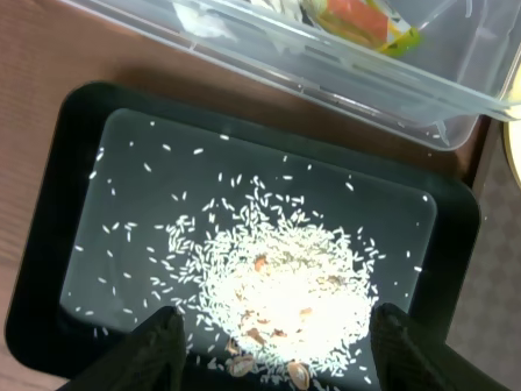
Q1. How far is the black tray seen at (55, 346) in front of your fingers, counting only the direction they point? Measure in m. Leave out the unit.
A1. 0.116

Q2. Lateral shift needed to align the end effector with the black tray? Measure in m. Leave out the unit. Count left as positive.
A2. +0.152

Q3. left or right of the jaws: the yellow-and-orange wrapper
A3. right

